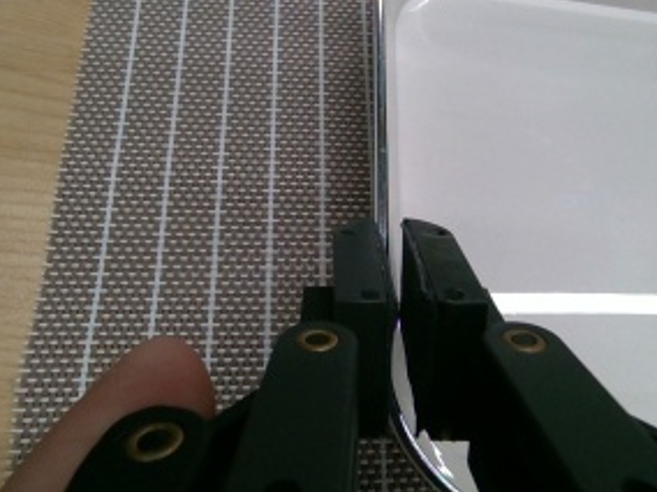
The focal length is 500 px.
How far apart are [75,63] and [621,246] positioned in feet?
0.483

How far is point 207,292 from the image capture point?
0.117 metres

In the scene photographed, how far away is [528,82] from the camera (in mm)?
139

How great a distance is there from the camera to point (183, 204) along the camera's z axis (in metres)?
0.123

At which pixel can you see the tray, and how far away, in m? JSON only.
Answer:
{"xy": [604, 188], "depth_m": 0.129}

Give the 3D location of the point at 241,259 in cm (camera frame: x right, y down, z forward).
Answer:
(-2.0, 0.3, 12.0)

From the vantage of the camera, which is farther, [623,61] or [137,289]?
[623,61]

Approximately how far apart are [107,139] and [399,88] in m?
0.075

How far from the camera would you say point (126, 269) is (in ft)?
0.383

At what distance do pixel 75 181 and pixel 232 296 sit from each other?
48 millimetres

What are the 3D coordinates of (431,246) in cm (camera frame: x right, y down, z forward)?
(1.7, 0.0, 8.3)

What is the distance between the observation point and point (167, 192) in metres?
0.123

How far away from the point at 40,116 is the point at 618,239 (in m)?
0.148

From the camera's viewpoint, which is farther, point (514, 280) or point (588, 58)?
point (588, 58)

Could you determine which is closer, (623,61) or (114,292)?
(114,292)

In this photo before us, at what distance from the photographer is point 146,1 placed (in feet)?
0.456

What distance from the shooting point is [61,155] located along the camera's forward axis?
0.123 metres

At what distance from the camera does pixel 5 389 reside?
0.351 ft
